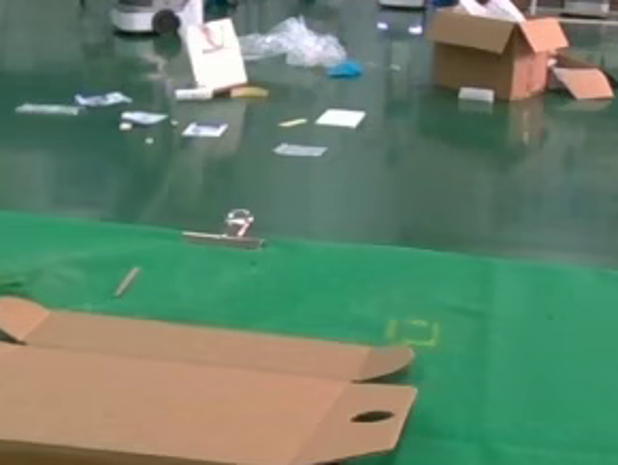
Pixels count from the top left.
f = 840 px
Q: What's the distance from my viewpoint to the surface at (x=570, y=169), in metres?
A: 3.249 metres
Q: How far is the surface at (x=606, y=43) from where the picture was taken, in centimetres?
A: 516.9 centimetres
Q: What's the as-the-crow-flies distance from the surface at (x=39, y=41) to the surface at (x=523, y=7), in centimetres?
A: 298.1 centimetres
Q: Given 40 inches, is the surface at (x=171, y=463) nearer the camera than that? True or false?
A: true
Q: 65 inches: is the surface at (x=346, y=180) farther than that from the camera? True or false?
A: true
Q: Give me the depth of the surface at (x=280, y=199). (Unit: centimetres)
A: 298.8 centimetres
